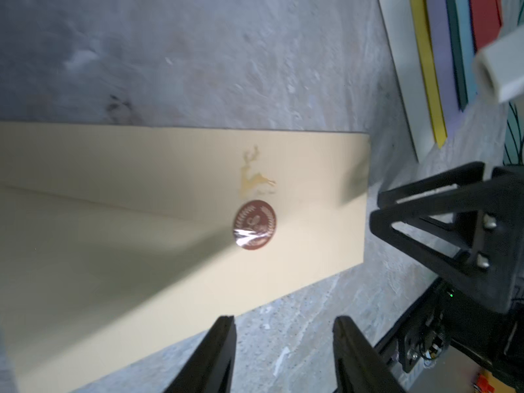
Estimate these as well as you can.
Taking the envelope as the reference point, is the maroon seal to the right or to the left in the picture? Right
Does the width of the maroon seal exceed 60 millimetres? No
